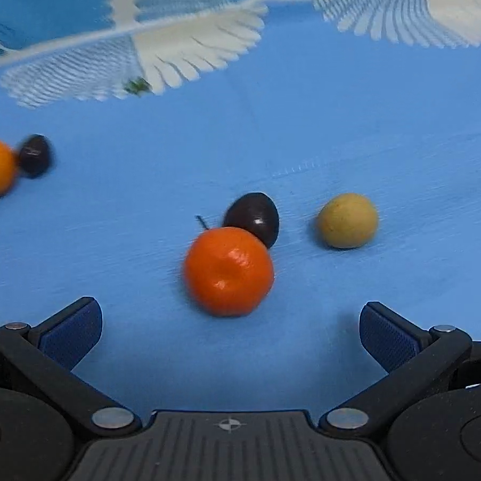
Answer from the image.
If the picture were mirrored horizontally, on which side of the yellowish fruit at (348, 220) would the dark fruit at (254, 213) show up, left or right?
right
Between the claim that the dark fruit at (254, 213) is further left than the yellowish fruit at (348, 220) and the claim that the yellowish fruit at (348, 220) is further left than the dark fruit at (254, 213), which is mistaken, the second claim or the first claim?
the second claim
